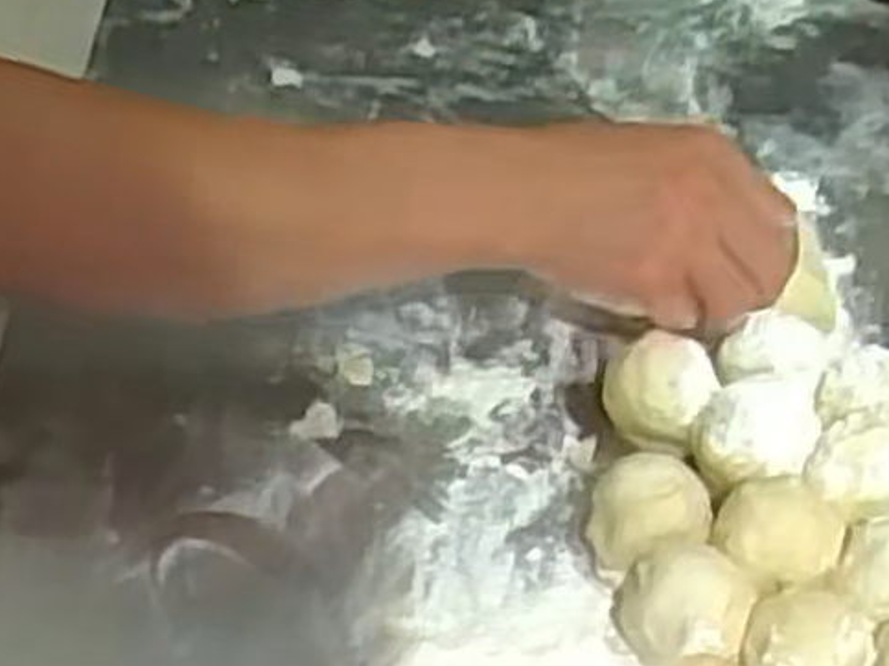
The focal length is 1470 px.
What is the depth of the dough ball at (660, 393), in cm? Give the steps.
Opposite edges: (659, 330), (659, 448)
Real size ≈ 5.4 cm
Apparent size = 448 − 330 = 118 px
Distance = focal length × real size ÷ apparent size = 1470 × 5.4 ÷ 118 = 67.3 cm
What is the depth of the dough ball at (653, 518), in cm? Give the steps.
Opposite edges: (585, 540), (704, 483)
Real size ≈ 5.6 cm
Apparent size = √((704 − 585)² + (540 − 483)²) = 132 px
Distance = focal length × real size ÷ apparent size = 1470 × 5.6 ÷ 132 = 62.4 cm
